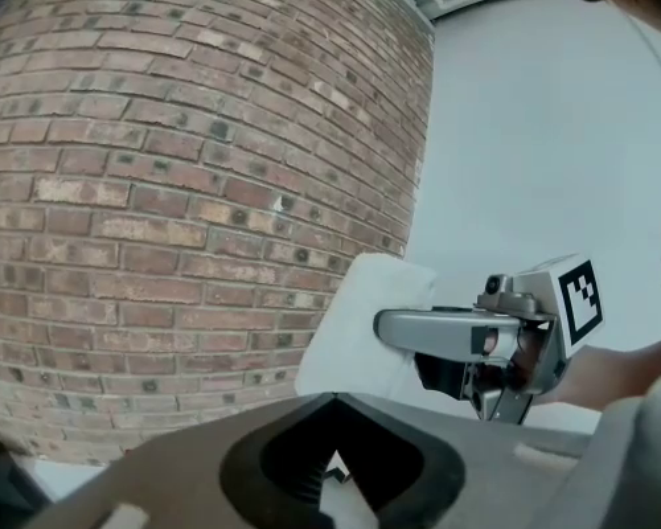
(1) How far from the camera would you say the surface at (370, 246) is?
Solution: 666 millimeters.
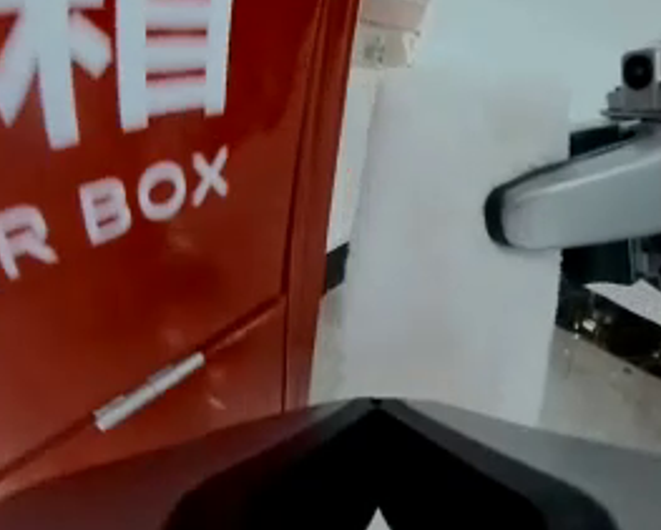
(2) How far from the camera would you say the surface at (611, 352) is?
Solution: 561 millimeters.
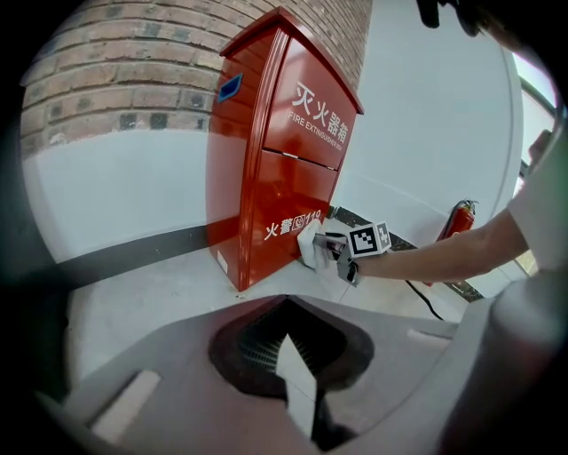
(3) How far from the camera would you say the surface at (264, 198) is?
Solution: 217 millimeters.
